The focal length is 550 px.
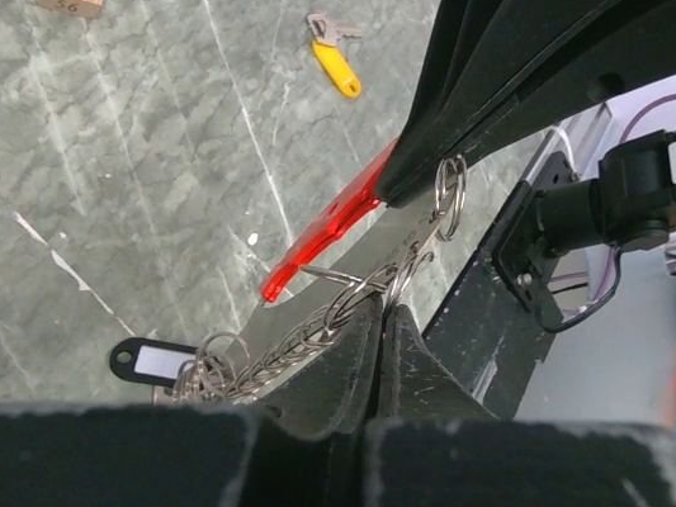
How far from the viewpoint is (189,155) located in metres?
0.311

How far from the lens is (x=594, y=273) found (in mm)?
583

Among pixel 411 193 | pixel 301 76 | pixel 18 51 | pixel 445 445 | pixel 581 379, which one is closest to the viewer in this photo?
pixel 445 445

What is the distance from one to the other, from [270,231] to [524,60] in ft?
0.713

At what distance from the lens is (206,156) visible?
318 mm

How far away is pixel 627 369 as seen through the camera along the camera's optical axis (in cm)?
59.4

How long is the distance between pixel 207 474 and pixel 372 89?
408 mm

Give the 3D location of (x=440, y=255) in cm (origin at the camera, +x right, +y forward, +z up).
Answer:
(8.2, 42.8, -0.2)

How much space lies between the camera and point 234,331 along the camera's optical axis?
308mm

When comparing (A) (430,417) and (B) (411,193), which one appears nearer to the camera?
(A) (430,417)

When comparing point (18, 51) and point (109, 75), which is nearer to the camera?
point (18, 51)

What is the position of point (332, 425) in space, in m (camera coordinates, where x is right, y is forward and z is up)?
(0.000, 0.071, -0.022)

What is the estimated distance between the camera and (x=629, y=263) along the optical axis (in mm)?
655

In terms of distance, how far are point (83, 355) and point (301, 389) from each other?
0.672ft

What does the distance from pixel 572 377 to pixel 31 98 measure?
483 millimetres

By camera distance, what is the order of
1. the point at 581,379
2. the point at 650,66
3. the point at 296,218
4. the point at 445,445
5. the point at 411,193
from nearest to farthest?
the point at 445,445
the point at 650,66
the point at 411,193
the point at 296,218
the point at 581,379

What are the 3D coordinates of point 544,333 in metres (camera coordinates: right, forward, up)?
(0.193, 0.491, -0.075)

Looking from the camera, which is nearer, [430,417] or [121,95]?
[430,417]

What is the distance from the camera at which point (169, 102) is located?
31.1cm

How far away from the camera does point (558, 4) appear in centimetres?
12.6

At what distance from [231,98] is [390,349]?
0.868 feet

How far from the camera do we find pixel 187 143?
1.023ft

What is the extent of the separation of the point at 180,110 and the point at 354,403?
0.268 meters
